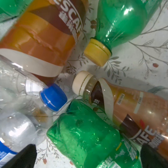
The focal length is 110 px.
Question: Is the amber coffee bottle near x=165, y=128 within 3 centimeters of the gripper's line of approach? (Y/N)
Answer: N

Question: Are my fingertips within 4 centimeters of the crushed green bottle near x=90, y=136? (Y/N)
Answer: Y

